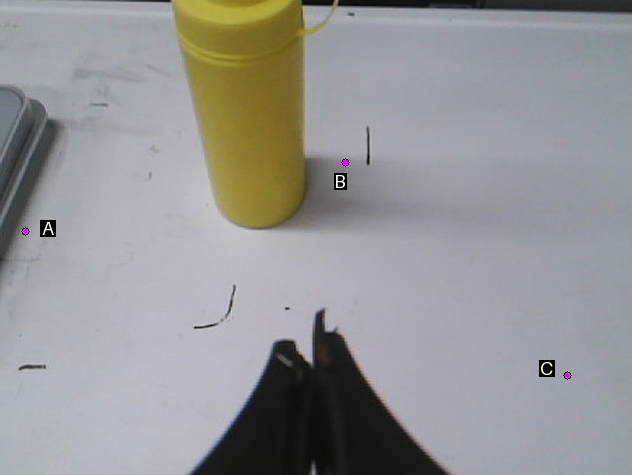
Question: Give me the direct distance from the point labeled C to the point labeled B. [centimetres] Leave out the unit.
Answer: 19.6

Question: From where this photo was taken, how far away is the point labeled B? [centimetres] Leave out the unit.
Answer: 42.5

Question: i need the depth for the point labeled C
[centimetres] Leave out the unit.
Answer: 33.9

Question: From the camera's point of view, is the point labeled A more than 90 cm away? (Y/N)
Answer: N

